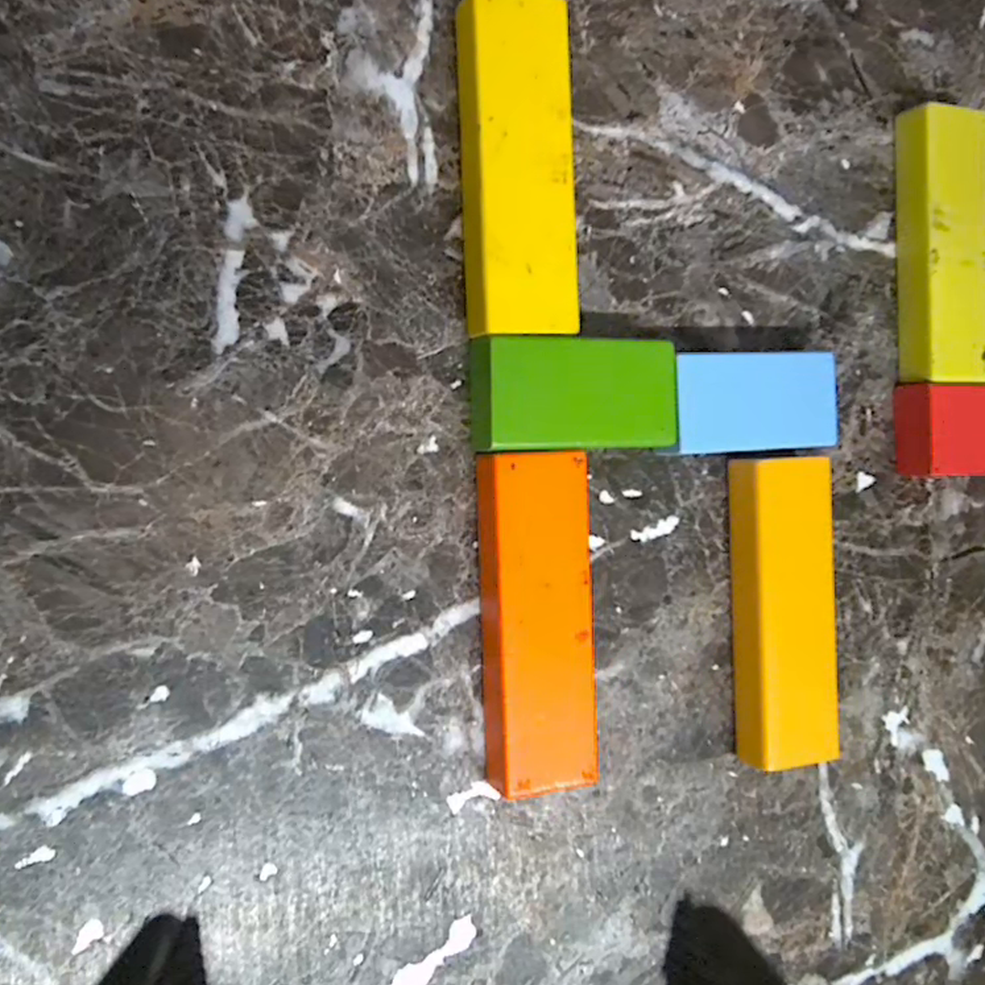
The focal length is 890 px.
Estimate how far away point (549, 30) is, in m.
0.252
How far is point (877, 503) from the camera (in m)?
0.309
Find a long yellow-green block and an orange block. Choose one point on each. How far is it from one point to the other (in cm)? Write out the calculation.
Long yellow-green block: pixel (940, 141), depth ≈ 30.3 cm
Orange block: pixel (537, 558), depth ≈ 24.8 cm
Difference across the image ≈ 19.2 cm
Depth difference = 30.3 - 24.8 = 5.5 cm
Straight-line distance = sqrt(difference across the image^2 + depth difference^2) = sqrt(19.2^2 + 5.5^2) = 20.0 cm
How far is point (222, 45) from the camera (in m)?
0.234
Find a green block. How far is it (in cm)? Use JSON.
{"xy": [563, 393], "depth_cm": 25.0}
